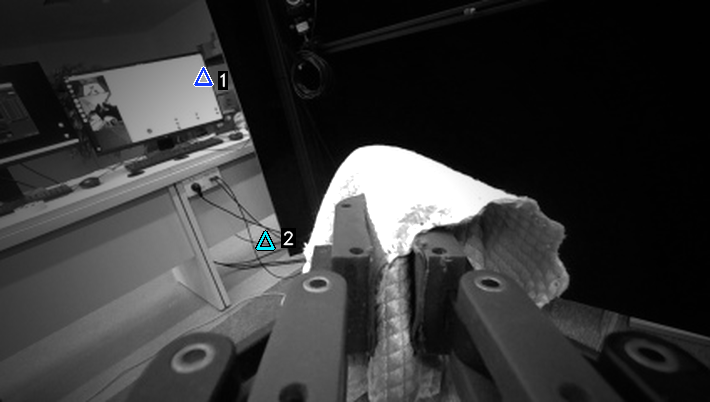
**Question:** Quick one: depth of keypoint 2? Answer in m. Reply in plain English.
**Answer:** Keypoint 2 sits about 2.37 meters away.

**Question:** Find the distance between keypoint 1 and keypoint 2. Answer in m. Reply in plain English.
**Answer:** Roughly 1.05 meters.

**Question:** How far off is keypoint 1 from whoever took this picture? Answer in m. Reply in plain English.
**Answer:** Close to 1.84 meters.

